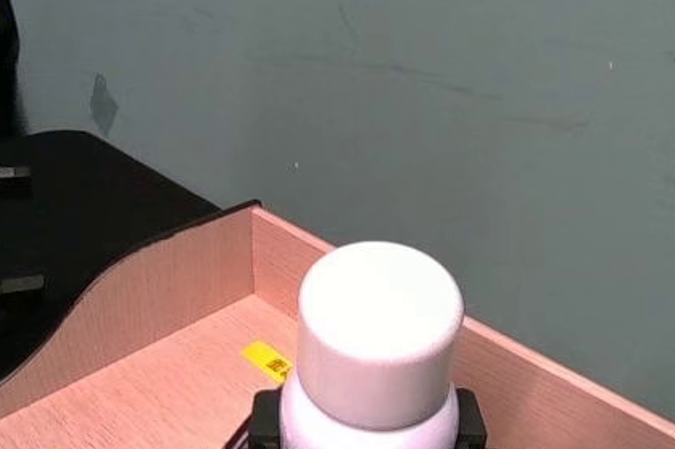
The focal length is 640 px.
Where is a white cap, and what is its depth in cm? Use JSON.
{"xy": [379, 306], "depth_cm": 12.5}
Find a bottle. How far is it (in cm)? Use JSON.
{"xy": [368, 398], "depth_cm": 12.2}
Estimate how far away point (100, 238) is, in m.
0.569
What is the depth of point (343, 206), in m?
0.506
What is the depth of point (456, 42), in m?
0.387
